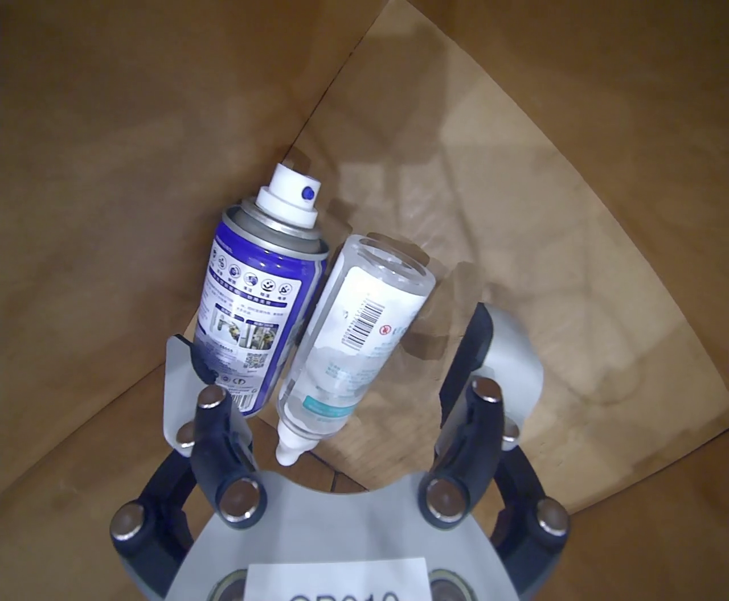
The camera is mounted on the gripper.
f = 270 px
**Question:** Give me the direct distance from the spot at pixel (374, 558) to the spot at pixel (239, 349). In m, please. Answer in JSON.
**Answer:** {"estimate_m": 0.112}

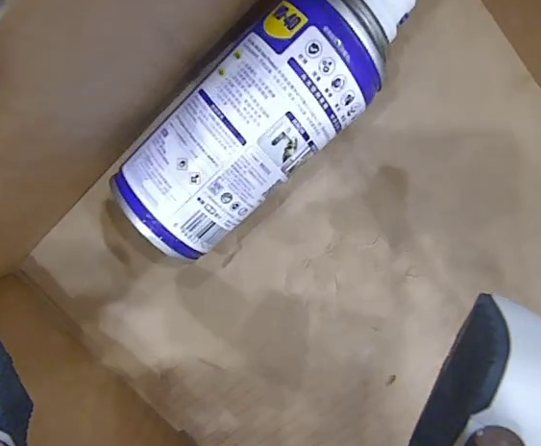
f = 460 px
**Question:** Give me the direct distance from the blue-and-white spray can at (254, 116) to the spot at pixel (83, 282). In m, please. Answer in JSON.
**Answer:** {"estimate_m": 0.117}

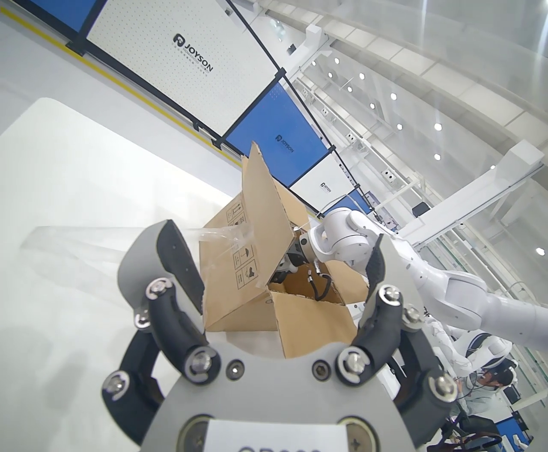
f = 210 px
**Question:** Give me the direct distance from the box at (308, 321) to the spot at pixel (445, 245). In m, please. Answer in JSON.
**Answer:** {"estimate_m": 9.408}

